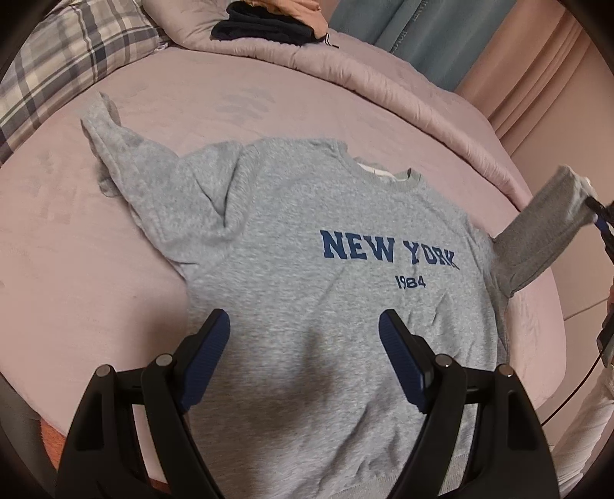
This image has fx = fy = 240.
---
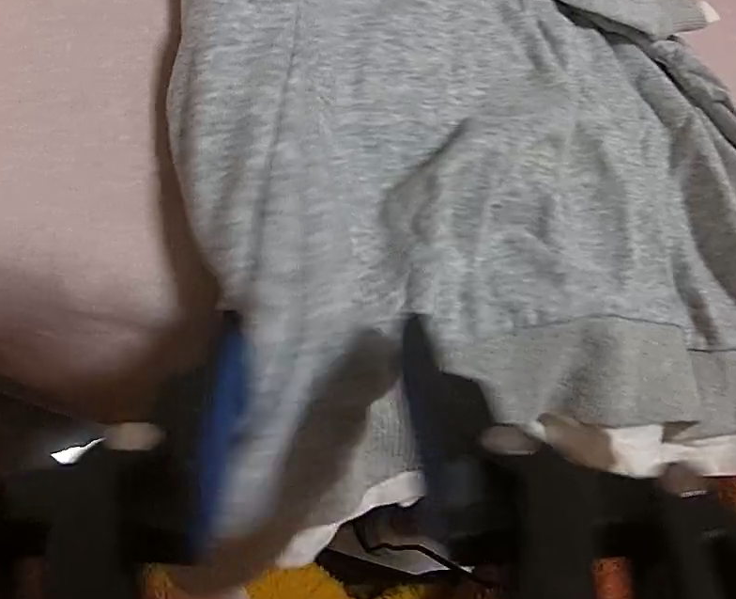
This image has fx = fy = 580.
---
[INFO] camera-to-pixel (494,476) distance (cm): 8
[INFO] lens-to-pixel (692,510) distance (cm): 7
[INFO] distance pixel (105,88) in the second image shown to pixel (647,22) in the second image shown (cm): 26
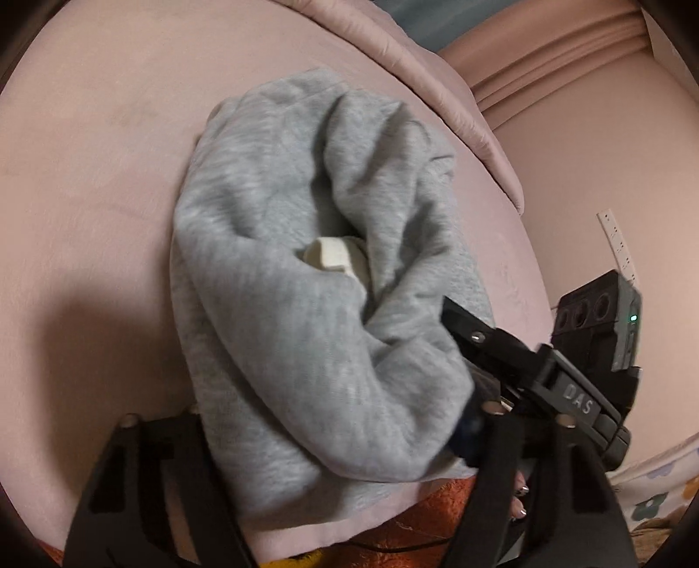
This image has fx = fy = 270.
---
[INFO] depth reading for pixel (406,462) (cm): 6
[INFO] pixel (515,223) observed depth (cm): 73
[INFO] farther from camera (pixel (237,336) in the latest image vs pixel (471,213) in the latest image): pixel (471,213) in the latest image
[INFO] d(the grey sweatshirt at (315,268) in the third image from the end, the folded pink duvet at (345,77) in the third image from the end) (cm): 53
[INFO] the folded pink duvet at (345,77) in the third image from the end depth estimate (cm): 47
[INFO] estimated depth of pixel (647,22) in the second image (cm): 25
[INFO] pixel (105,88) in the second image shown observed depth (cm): 13
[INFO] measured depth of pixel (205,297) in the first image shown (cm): 16
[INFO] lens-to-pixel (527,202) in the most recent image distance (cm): 121
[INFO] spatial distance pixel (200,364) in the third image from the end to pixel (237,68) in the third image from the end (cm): 58
